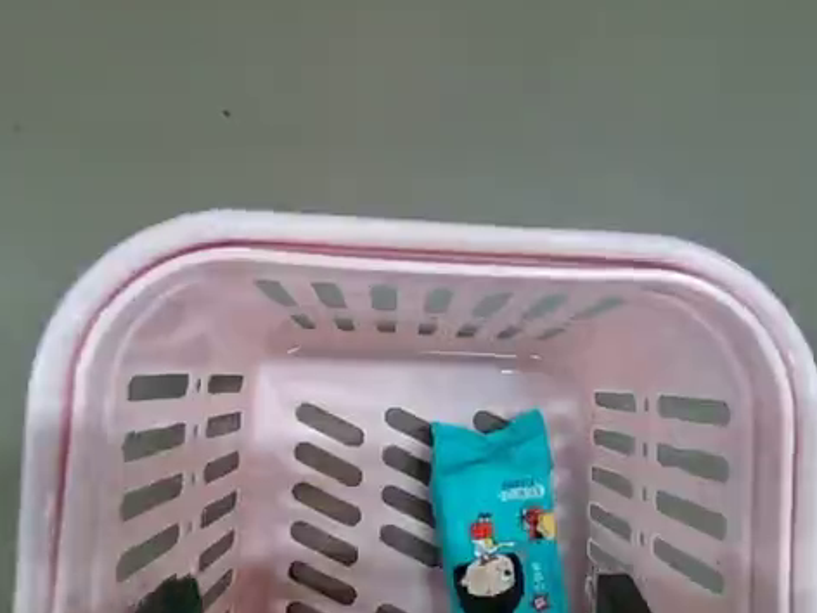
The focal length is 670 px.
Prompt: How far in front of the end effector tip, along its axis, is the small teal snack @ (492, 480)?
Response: Around 130 millimeters forward.

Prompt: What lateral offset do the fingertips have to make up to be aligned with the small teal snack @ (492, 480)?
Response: 30 millimeters to the right, roughly.

